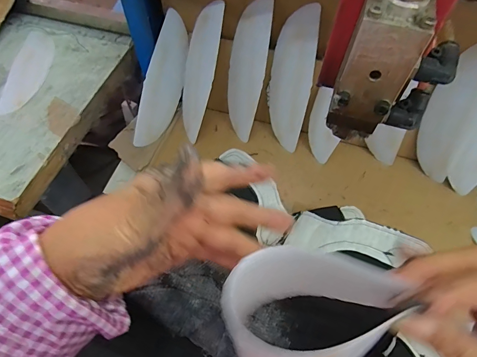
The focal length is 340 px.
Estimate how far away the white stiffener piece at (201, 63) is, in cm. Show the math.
Edge pixels: (215, 0), (190, 142)
Actual span ≈ 24.0 cm
Span in the image = √((215 - 190)² + (142 - 0)²) = 144 px
Depth = focal length · actual span / span in the image = 340 · 24.0 / 144 = 56.7 cm
